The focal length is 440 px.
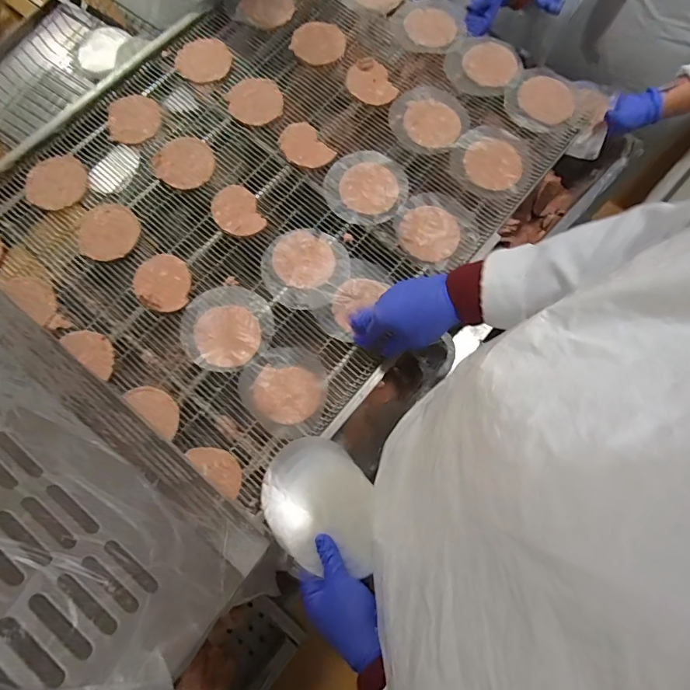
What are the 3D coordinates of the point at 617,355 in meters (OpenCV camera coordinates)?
(0.103, 0.004, 0.165)

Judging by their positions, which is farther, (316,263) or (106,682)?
(316,263)

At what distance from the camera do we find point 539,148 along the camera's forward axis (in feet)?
2.210

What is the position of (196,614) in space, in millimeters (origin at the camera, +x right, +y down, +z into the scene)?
(-104, 187, 305)

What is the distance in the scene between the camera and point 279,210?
2.118ft

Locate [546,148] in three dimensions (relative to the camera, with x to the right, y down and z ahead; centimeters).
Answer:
(31.0, -30.2, 67.3)

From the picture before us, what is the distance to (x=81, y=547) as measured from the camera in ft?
0.980

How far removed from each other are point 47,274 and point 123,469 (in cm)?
39.1

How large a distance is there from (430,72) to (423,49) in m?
0.067

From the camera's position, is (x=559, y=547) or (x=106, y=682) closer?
(x=559, y=547)

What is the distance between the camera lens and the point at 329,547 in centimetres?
47.4

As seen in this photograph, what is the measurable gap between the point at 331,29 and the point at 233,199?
13.82 inches

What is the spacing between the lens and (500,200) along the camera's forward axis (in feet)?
2.119

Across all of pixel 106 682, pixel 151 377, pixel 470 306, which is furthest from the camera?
pixel 151 377

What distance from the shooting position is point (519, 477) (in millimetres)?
147

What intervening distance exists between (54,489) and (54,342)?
0.825 feet

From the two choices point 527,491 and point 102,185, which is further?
point 102,185

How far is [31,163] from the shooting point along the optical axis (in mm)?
651

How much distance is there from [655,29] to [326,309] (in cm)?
81.4

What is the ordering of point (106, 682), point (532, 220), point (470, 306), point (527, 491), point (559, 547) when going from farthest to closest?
point (532, 220)
point (470, 306)
point (106, 682)
point (527, 491)
point (559, 547)

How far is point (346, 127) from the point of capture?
26.71 inches

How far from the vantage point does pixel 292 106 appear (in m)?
0.685

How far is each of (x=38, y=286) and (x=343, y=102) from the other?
1.719 feet
